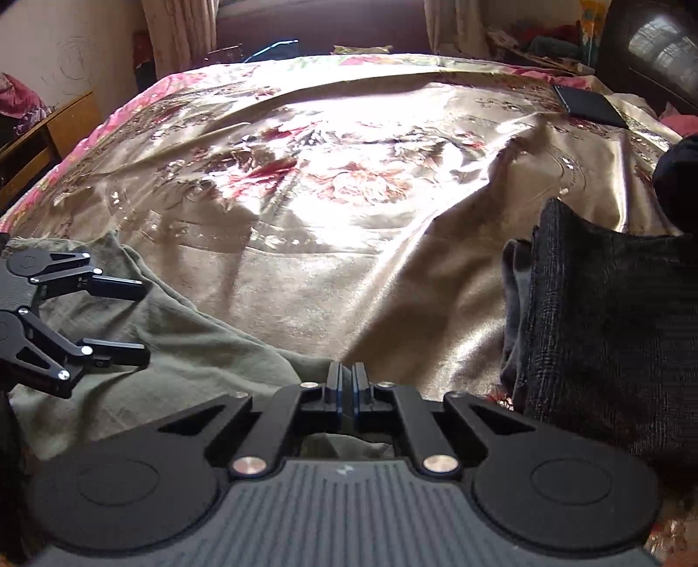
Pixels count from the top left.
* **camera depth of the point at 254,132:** 47 centimeters
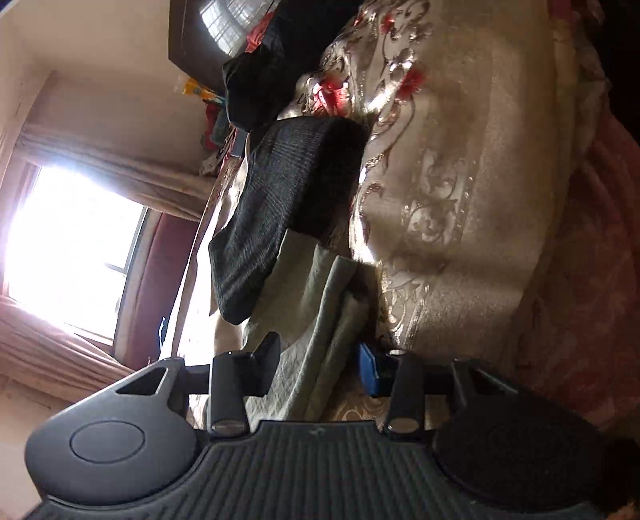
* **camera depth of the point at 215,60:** 110 centimeters
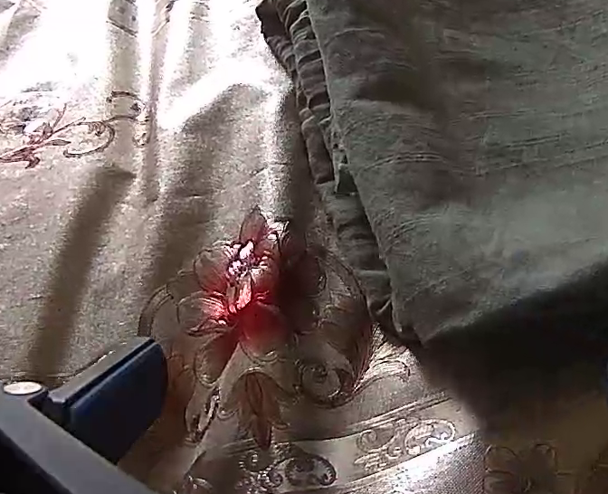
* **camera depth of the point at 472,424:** 18 centimeters
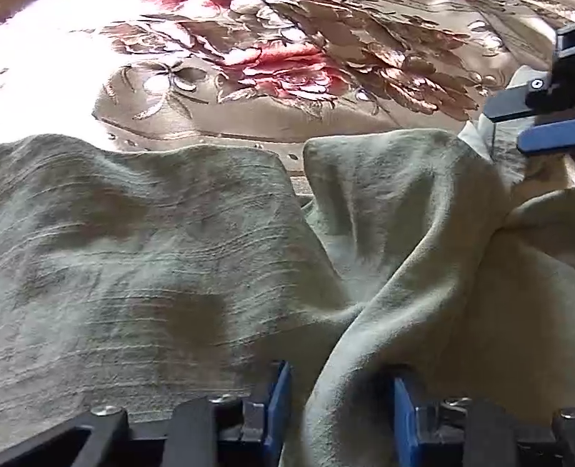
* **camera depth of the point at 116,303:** 16 centimeters
